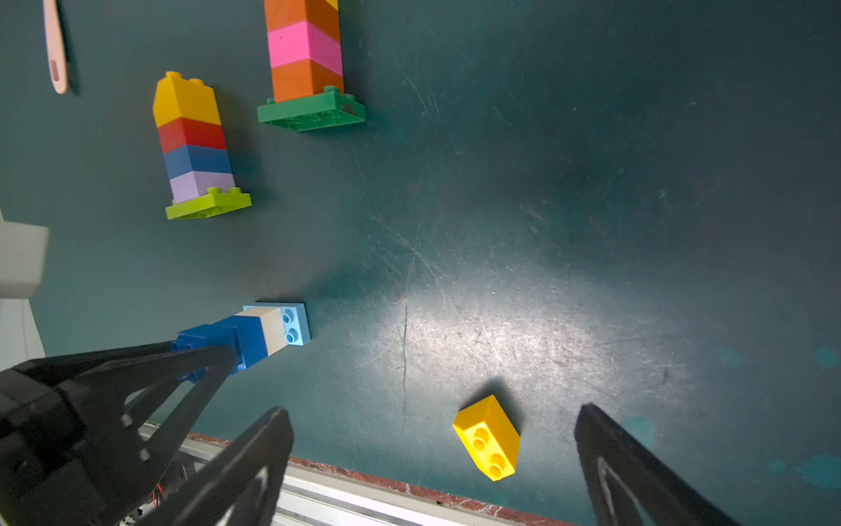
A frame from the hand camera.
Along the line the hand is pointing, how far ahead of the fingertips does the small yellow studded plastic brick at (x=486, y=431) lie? 5.2 cm
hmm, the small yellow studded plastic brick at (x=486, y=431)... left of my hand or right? Right
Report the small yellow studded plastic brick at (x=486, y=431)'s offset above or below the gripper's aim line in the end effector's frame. Down by 7.6 cm
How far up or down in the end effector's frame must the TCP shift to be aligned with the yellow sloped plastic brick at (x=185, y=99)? Up by 8.9 cm
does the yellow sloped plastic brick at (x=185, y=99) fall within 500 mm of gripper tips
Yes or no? Yes
